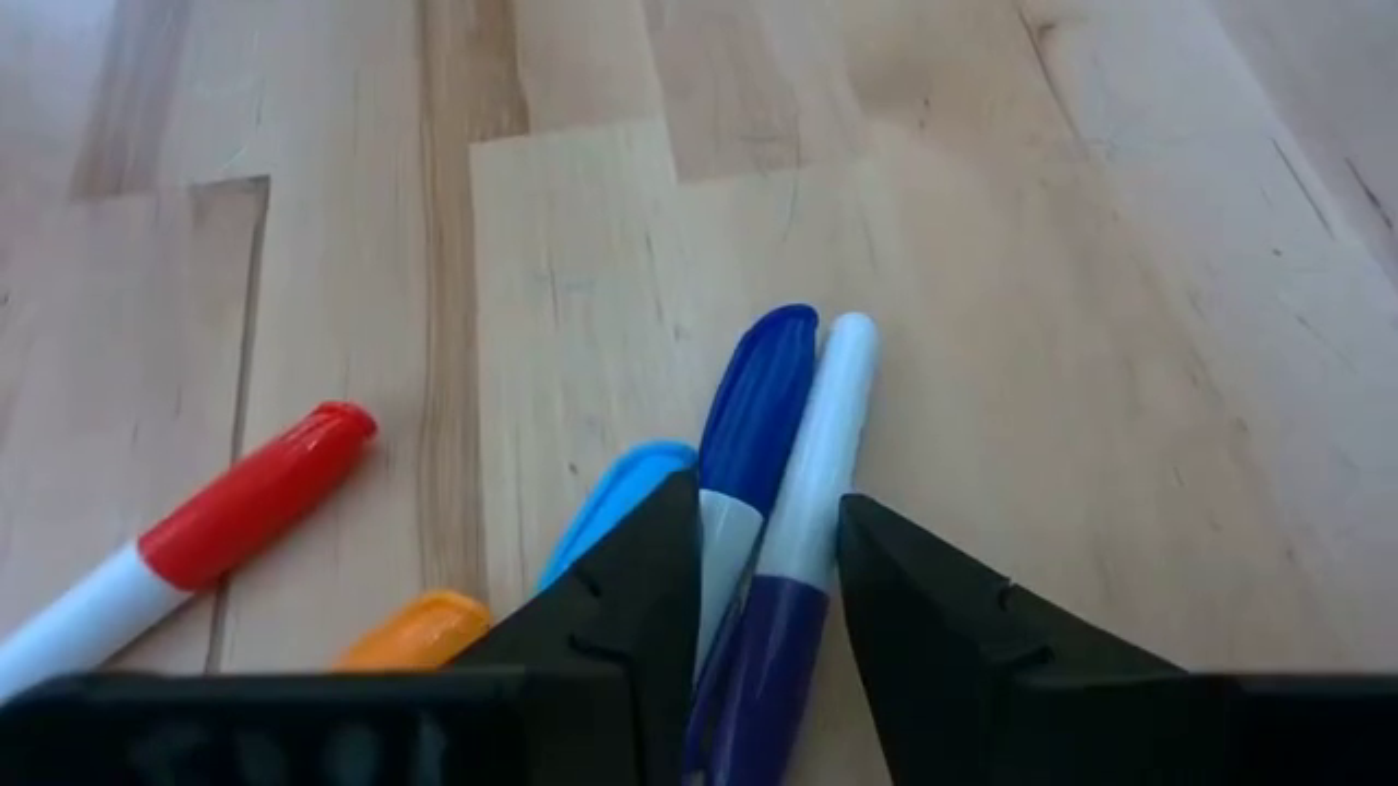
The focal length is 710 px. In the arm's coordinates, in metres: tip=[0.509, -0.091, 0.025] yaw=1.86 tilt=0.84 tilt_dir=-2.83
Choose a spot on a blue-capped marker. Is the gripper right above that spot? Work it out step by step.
Blue-capped marker: at (761, 394)
Going straight down, the gripper lands at: (770, 522)
Offset right in the picture ≈ 0.000 m
Offset up in the picture ≈ 0.020 m
Picture right, in the arm's axes = (cos(yaw), sin(yaw)) = (cos(1.86), sin(1.86)) = (-0.285, 0.958)
Picture up, in the arm's axes = (-sin(yaw), cos(yaw)) = (-0.958, -0.285)
Move = offset right × picture right + offset up × picture up = 0.000 × (-0.285, 0.958) + 0.020 × (-0.958, -0.285) = (-0.019, -0.006) m
New position = tip + move = (0.509, -0.091) + (-0.019, -0.006) = (0.490, -0.097) m
Distance to move = √((-0.019)² + (-0.006)²) = 0.01992 m
Lined up (within 0.02 m)? 0.01992 < 0.02, so yes
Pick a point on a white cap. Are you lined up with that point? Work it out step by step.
White cap: at (824, 426)
Going straight down, the gripper lands at: (770, 522)
Offset right in the picture ≈ 0.010 m
Offset up in the picture ≈ 0.015 m
Picture right, in the arm's axes = (cos(yaw), sin(yaw)) = (cos(1.86), sin(1.86)) = (-0.285, 0.958)
Picture up, in the arm's axes = (-sin(yaw), cos(yaw)) = (-0.958, -0.285)
Move = offset right × picture right + offset up × picture up = 0.010 × (-0.285, 0.958) + 0.015 × (-0.958, -0.285) = (-0.017, 0.005) m
New position = tip + move = (0.509, -0.091) + (-0.017, 0.005) = (0.492, -0.086) m
Distance to move = √((-0.017)² + 0.005²) = 0.018 m
Lined up (within 0.02 m)? 0.018 < 0.02, so yes
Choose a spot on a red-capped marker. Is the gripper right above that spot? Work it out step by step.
Red-capped marker: at (241, 514)
Going straight down, the gripper lands at: (770, 522)
Offset right in the picture ≈ -0.082 m
Offset up in the picture ≈ 0.000 m
Picture right, in the arm's axes = (cos(yaw), sin(yaw)) = (cos(1.86), sin(1.86)) = (-0.285, 0.958)
Picture up, in the arm's axes = (-sin(yaw), cos(yaw)) = (-0.958, -0.285)
Move = offset right × picture right + offset up × picture up = -0.082 × (-0.285, 0.958) + 0.000 × (-0.958, -0.285) = (0.023, -0.079) m
New position = tip + move = (0.509, -0.091) + (0.023, -0.079) = (0.532, -0.170) m
Distance to move = √(0.023² + (-0.079)²) = 0.082 m
Lined up (within 0.02 m)? 0.082 ≥ 0.02, so no
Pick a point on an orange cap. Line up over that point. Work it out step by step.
Orange cap: at (416, 634)
Going straight down, the gripper lands at: (770, 522)
Offset right in the picture ≈ -0.052 m
Offset up in the picture ≈ -0.017 m
Picture right, in the arm's axes = (cos(yaw), sin(yaw)) = (cos(1.86), sin(1.86)) = (-0.285, 0.958)
Picture up, in the arm's axes = (-sin(yaw), cos(yaw)) = (-0.958, -0.285)
Move = offset right × picture right + offset up × picture up = -0.052 × (-0.285, 0.958) + (-0.017) × (-0.958, -0.285) = (0.031, -0.045) m
New position = tip + move = (0.509, -0.091) + (0.031, -0.045) = (0.540, -0.136) m
Distance to move = √(0.031² + (-0.045)²) = 0.055 m
Lined up already (within 0.02 m)? 0.055 ≥ 0.02, so no
